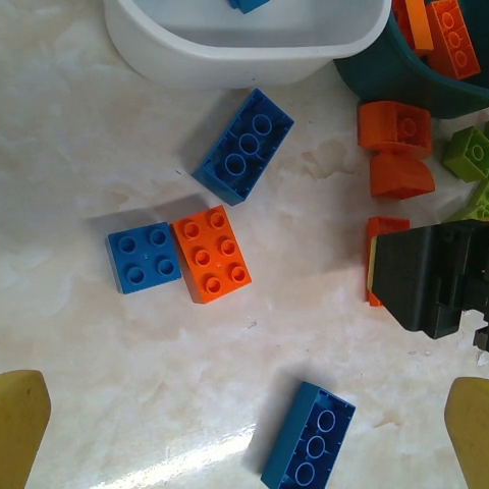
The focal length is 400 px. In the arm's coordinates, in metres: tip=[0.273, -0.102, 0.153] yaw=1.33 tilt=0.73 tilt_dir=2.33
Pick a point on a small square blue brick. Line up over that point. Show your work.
Small square blue brick: pixel (144, 254)
Going straight down, the gripper lands at: (135, 343)
Error right in the image ≈ -0.002 m
Error up in the image ≈ 0.046 m
Image right, in the arm's axes = (cos(yaw), sin(yaw)) = (cos(1.33), sin(1.33)) = (0.238, 0.971)
Image up, in the arm's axes = (-sin(yaw), cos(yaw)) = (-0.971, 0.238)
Move = error right * image right + error up * image up = -0.002 * (0.238, 0.971) + 0.046 * (-0.971, 0.238) = (-0.045, 0.009) m
Target = tip + move = (0.273, -0.102) + (-0.045, 0.009) = (0.228, -0.093) m
Distance to move = sqrt((-0.045)^2 + 0.009^2) = 0.046 m
Lined up before moving (within 0.02 m)? 0.046 >= 0.02, so no
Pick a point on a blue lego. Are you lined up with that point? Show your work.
Blue lego: pixel (318, 418)
Going straight down, the gripper lands at: (135, 343)
Error right in the image ≈ 0.105 m
Error up in the image ≈ -0.045 m
Image right, in the arm's axes = (cos(yaw), sin(yaw)) = (cos(1.33), sin(1.33)) = (0.238, 0.971)
Image up, in the arm's axes = (-sin(yaw), cos(yaw)) = (-0.971, 0.238)
Move = error right * image right + error up * image up = 0.105 * (0.238, 0.971) + (-0.045) * (-0.971, 0.238) = (0.069, 0.091) m
Target = tip + move = (0.273, -0.102) + (0.069, 0.091) = (0.342, -0.011) m
Distance to move = sqrt(0.069^2 + 0.091^2) = 0.114 m
Lined up (within 0.02 m)? 0.114 >= 0.02, so no
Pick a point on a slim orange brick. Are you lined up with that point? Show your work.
Slim orange brick: pixel (205, 236)
Going straight down, the gripper lands at: (135, 343)
Error right in the image ≈ 0.031 m
Error up in the image ≈ 0.058 m
Image right, in the arm's axes = (cos(yaw), sin(yaw)) = (cos(1.33), sin(1.33)) = (0.238, 0.971)
Image up, in the arm's axes = (-sin(yaw), cos(yaw)) = (-0.971, 0.238)
Move = error right * image right + error up * image up = 0.031 * (0.238, 0.971) + 0.058 * (-0.971, 0.238) = (-0.049, 0.044) m
Target = tip + move = (0.273, -0.102) + (-0.049, 0.044) = (0.224, -0.058) m
Distance to move = sqrt((-0.049)^2 + 0.044^2) = 0.066 m
Lined up (within 0.02 m)? 0.066 >= 0.02, so no
